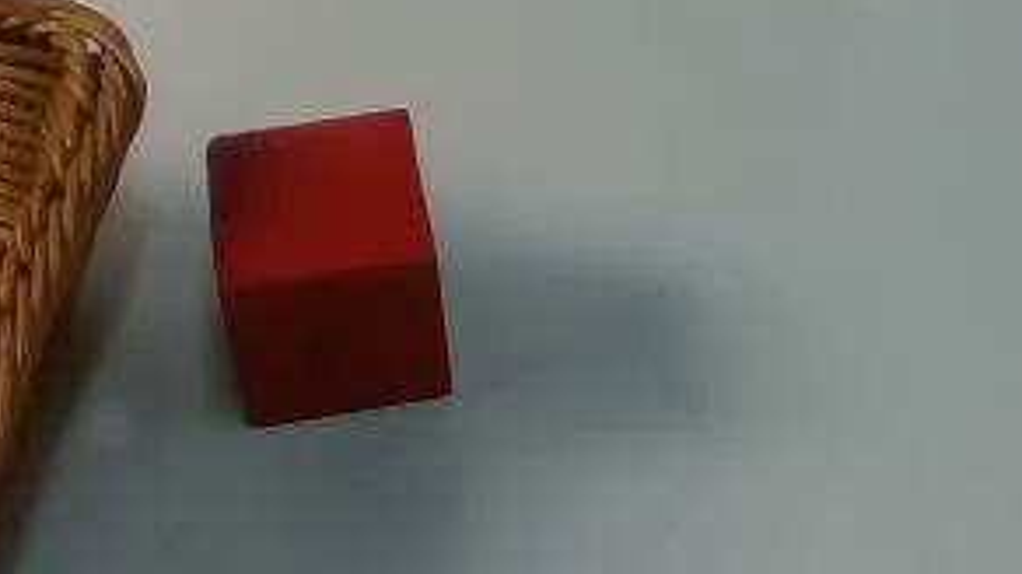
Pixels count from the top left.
At full length, the cube at column 330, row 278 measures close to 6.6 cm.
In reality, the cube at column 330, row 278 is 4.7 cm wide.
